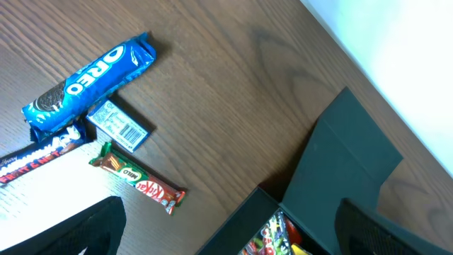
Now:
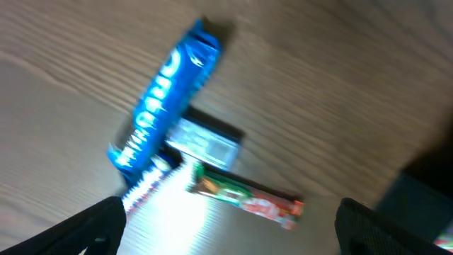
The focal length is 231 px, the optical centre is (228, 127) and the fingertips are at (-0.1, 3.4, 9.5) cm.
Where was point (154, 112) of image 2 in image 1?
[86, 86]
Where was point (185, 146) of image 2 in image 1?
[102, 124]
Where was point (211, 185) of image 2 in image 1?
[115, 162]
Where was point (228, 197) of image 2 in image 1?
[126, 176]
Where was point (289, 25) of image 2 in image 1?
[210, 62]
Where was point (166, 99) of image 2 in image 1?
[100, 78]
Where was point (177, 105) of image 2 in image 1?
[107, 88]
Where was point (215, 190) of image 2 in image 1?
[117, 167]
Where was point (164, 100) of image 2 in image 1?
[98, 80]
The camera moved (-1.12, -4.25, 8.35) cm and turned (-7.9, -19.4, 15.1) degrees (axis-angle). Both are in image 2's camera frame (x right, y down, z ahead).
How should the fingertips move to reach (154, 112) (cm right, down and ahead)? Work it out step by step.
In image 1: (86, 86)
Lens distortion: small
Without the rotation = (86, 86) rotated by (7.9, 19.4, -15.1) degrees = (167, 85)
Parallax in y = 85 - 112 = -27 px
Pixels from centre = 85 - 127 = -42 px
Depth = (focal length * move down - pixels from centre * move ahead) / parallax = (231 * (-4.25) - (-42) * 8.35) / (-27) = (-981.75 - (-350.7)) / (-27) = -631.05 / (-27) = 23.4 cm
Right of the camera = (x - centre x) * depth / focal length = (154 - 228) * 23.4 / 231 = -7.5 cm
Down from the camera = (y - centre y) * depth / focal length = (112 - 127) * 23.4 / 231 = -1.5 cm
From the fingertips = (right, down, depth) - fingertips = (-7.5, -1.5, 23.4) - (-0.1, 3.4, 9.5) = (-7.4, -4.9, 13.9) cm
Would the fingertips close on that exact spot? no
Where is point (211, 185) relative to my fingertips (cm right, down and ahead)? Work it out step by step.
In image 1: (115, 162)
Lens distortion: small
Without the rotation = (115, 162) rotated by (7.9, 19.4, -15.1) degrees = (209, 144)
Parallax in y = 144 - 185 = -41 px
Pixels from centre = 144 - 127 = 17 px
Depth = (focal length * move down - pixels from centre * move ahead) / parallax = (231 * (-4.25) - 17 * 8.35) / (-41) = (-981.75 - 141.95) / (-41) = -1123.7 / (-41) = 27.4 cm
Right of the camera = (x - centre x) * depth / focal length = (211 - 228) * 27.4 / 231 = -2.0 cm
Down from the camera = (y - centre y) * depth / focal length = (185 - 127) * 27.4 / 231 = 6.9 cm
From the fingertips = (right, down, depth) - fingertips = (-2.0, 6.9, 27.4) - (-0.1, 3.4, 9.5) = (-1.9, 3.5, 17.9) cm
Would the fingertips close on that exact spot? no
